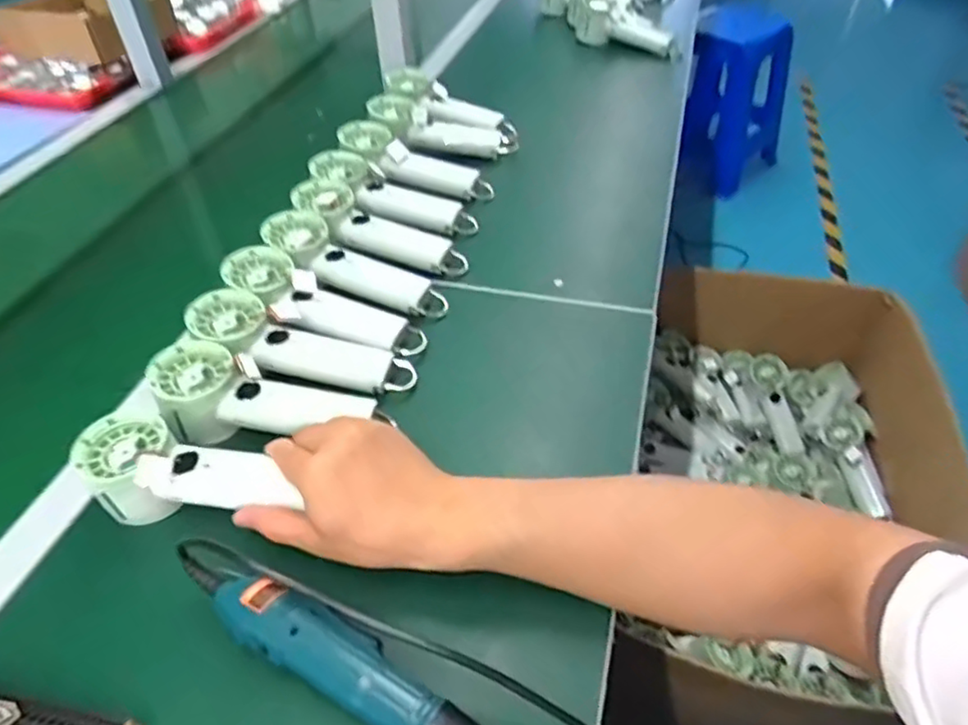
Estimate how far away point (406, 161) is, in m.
0.778
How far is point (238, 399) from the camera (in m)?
0.502
